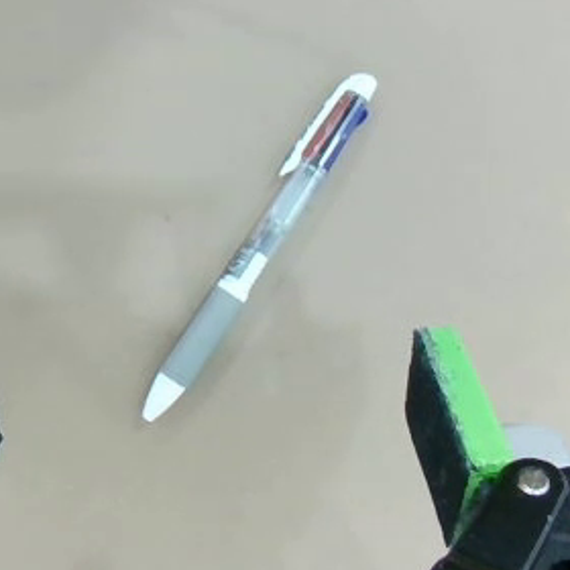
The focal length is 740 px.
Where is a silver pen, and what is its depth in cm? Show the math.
Pixel: (343, 112)
Edges: (145, 420), (367, 74)
Span in the image = √((367 − 145)² + (420 − 74)²) = 411 px
True span ≈ 14.2 cm
Depth = focal length × true span ÷ span in the image = 740 × 14.2 ÷ 411 = 25.6 cm
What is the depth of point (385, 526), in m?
0.248
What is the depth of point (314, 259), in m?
0.254
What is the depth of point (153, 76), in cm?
25.2
